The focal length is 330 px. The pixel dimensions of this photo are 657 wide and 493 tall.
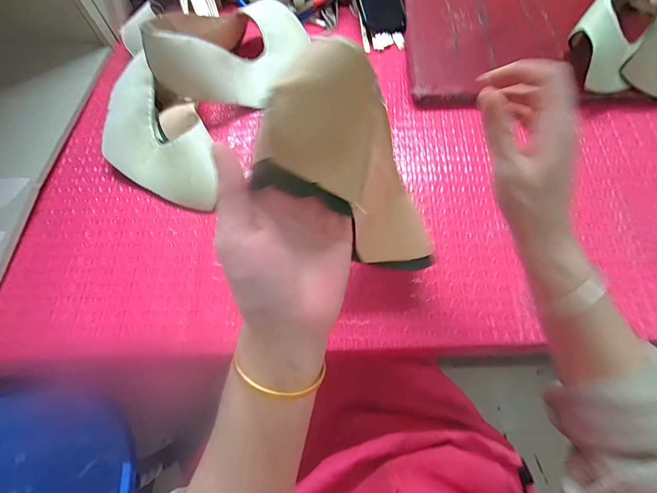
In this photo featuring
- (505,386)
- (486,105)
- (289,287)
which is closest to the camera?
(289,287)

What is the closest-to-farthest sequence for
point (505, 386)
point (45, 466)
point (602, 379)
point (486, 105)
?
point (486, 105)
point (602, 379)
point (45, 466)
point (505, 386)

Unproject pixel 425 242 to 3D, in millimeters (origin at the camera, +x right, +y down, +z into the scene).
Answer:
(81, -3, 273)

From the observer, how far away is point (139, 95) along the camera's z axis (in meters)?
0.425

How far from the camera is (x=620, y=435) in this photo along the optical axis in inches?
9.45

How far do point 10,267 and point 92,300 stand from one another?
10.9cm

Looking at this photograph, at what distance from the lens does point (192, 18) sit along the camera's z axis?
44.4 centimetres

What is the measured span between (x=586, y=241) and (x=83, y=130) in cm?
68.2

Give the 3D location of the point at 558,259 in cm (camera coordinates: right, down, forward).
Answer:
(16.2, 0.9, 23.1)

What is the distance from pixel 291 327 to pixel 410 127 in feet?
1.276

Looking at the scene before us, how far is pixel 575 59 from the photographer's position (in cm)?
48.8

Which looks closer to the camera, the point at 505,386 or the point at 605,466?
the point at 605,466

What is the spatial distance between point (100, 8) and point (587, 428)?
78.1 centimetres

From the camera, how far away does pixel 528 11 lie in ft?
1.779

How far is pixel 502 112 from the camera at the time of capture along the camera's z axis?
206 mm

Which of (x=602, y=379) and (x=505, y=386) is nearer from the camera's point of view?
(x=602, y=379)

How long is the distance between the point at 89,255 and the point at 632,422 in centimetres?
53.9

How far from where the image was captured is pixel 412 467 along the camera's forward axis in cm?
38.5

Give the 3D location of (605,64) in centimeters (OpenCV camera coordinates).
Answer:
(36.1, -23.8, 42.8)

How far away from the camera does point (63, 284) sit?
37.5 cm

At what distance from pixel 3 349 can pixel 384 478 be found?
447 mm

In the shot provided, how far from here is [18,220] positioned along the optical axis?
39.6cm

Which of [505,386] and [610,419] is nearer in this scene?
[610,419]
